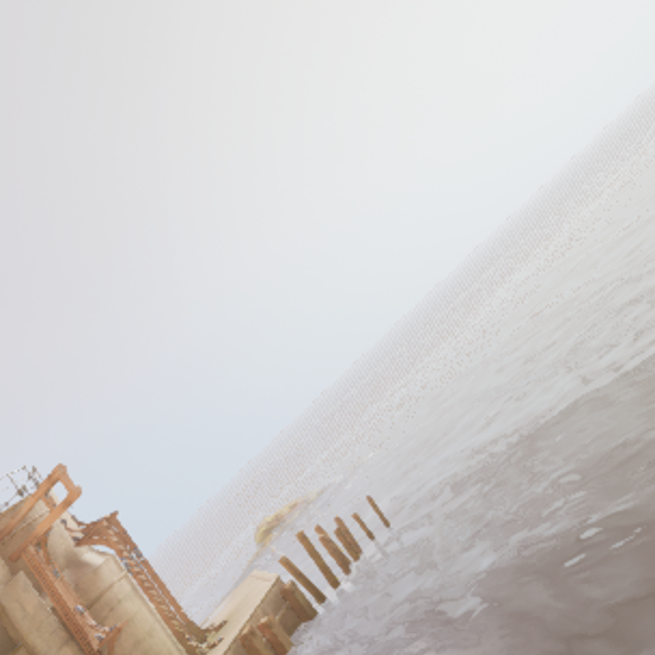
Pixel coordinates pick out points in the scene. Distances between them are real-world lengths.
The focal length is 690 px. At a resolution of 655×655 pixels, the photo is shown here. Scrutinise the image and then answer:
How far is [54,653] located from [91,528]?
3.86 meters

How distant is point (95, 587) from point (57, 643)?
2.11 meters

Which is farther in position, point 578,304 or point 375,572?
point 578,304

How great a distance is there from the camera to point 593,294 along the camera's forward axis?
3795 cm

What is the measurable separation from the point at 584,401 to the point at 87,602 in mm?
16363

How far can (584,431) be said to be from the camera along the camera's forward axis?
21703 mm

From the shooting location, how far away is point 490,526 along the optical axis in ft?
70.4

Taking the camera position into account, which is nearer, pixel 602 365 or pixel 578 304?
pixel 602 365

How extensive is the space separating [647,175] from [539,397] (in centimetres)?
4403

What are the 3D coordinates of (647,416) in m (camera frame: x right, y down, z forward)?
(7.62, 1.86, 19.00)

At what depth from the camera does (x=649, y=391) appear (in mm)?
20344

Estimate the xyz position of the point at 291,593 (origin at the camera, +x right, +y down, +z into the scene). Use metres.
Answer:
(-1.36, 7.89, 23.65)

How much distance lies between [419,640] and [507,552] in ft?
9.75

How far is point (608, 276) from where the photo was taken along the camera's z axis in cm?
3861

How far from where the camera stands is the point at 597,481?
1817 cm

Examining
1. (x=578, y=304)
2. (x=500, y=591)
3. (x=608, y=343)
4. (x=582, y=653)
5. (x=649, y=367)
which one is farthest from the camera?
(x=578, y=304)

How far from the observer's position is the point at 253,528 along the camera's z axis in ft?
266

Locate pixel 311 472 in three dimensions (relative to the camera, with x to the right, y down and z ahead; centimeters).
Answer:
(-255, 1514, 8236)

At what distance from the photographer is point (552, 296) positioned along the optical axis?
48.8m

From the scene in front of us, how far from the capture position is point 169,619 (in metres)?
22.8

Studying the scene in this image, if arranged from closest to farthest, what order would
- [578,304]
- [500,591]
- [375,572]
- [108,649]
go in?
[500,591] → [108,649] → [375,572] → [578,304]

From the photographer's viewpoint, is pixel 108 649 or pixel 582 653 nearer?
pixel 582 653

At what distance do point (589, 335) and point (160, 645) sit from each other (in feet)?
66.4
